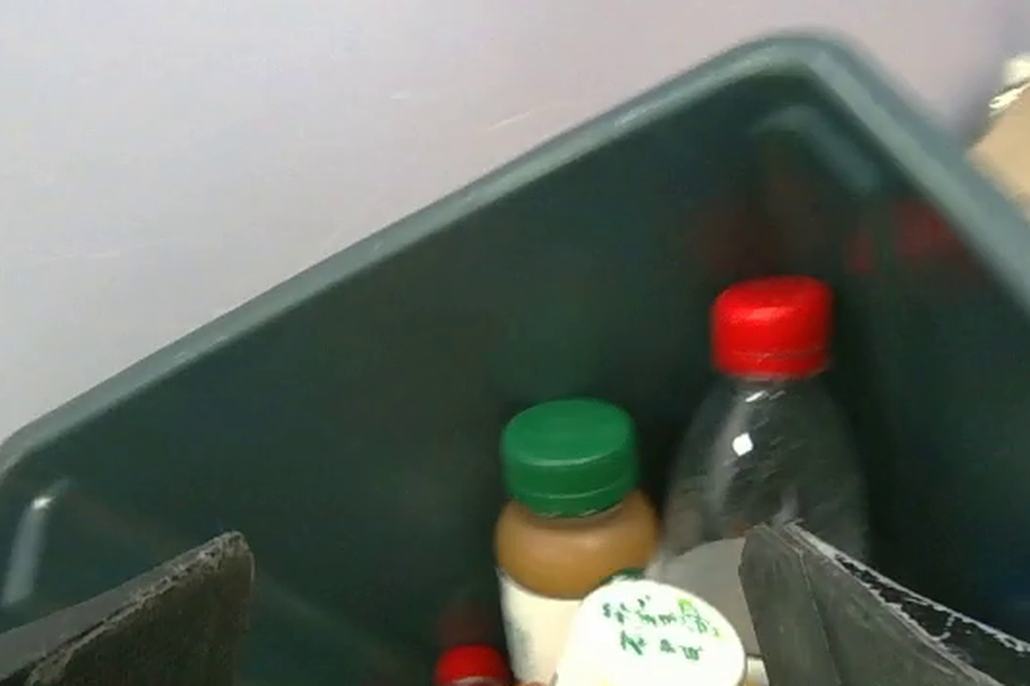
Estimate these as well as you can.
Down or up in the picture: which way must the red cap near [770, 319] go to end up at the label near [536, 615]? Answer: down
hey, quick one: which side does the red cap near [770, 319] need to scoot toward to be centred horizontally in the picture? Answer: left
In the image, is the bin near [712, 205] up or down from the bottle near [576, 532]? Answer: up
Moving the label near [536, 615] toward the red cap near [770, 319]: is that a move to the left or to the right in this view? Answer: right
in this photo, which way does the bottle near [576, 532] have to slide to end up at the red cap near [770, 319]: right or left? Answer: right
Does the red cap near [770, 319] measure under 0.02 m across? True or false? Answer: False
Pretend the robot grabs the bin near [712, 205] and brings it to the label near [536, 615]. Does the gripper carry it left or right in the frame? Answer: left
